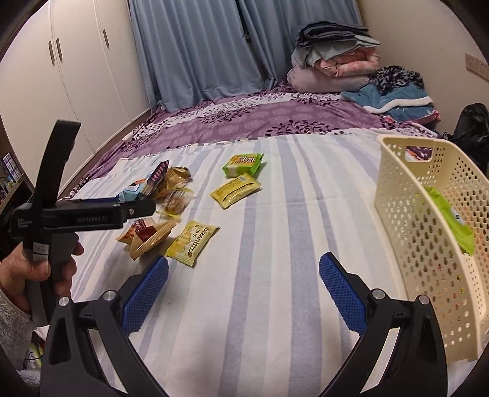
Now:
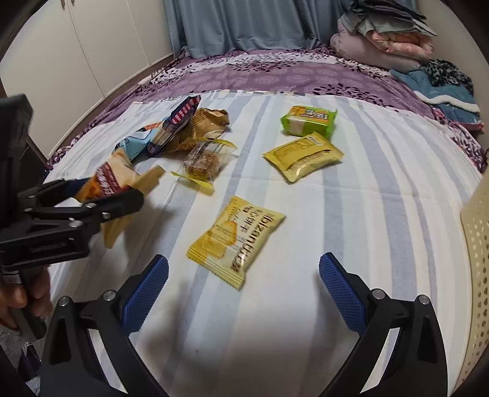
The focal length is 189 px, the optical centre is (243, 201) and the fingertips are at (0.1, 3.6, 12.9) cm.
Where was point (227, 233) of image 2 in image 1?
[186, 238]
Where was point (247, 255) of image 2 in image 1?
[195, 247]
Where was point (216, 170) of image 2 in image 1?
[182, 207]
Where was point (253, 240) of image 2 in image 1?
[199, 240]
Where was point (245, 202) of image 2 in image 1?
[197, 222]
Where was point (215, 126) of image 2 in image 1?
[181, 179]
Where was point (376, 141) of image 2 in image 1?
[295, 167]
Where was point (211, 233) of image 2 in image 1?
[178, 240]
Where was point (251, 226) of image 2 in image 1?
[198, 233]
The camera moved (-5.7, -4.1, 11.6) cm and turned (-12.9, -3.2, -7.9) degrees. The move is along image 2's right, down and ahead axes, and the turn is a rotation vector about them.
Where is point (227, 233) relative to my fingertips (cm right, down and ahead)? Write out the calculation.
Same point in image 1: (186, 238)
Lens distortion: small
Without the rotation = (186, 238) rotated by (12.9, 3.2, 7.9) degrees = (197, 188)
Shift in y = 188 − 233 = -45 px
Pixels from centre = 188 − 201 = -13 px
Depth = (focal length × move down − pixels from centre × move ahead) / shift = (189 × (-4.1) − (-13) × 11.6) / (-45) = (-774.9 − (-150.8)) / (-45) = -624.1 / (-45) = 13.9 cm
Right of the camera = (x − centre x) × depth / focal length = (227 − 243) × 13.9 / 189 = -1.2 cm
Down from the camera = (y − centre y) × depth / focal length = (233 − 201) × 13.9 / 189 = 2.4 cm
Offset = (right, down, depth) − fingertips = (-1.2, 2.4, 13.9) − (0.1, 3.6, 12.9) = (-1.3, -1.2, 1.0) cm
Between the fingers? maybe
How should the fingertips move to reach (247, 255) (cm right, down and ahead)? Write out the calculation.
Same point in image 1: (195, 247)
Lens distortion: small
Without the rotation = (195, 247) rotated by (12.9, 3.2, 7.9) degrees = (204, 197)
Shift in y = 197 − 255 = -58 px
Pixels from centre = 197 − 201 = -4 px
Depth = (focal length × move down − pixels from centre × move ahead) / shift = (189 × (-4.1) − (-4) × 11.6) / (-58) = (-774.9 − (-46.4)) / (-58) = -728.5 / (-58) = 12.6 cm
Right of the camera ≈ 0.2 cm
Down from the camera ≈ 3.8 cm
Offset = (right, down, depth) − fingertips = (0.2, 3.8, 12.6) − (0.1, 3.6, 12.9) = (0.1, 0.2, -0.3) cm
Between the fingers? yes
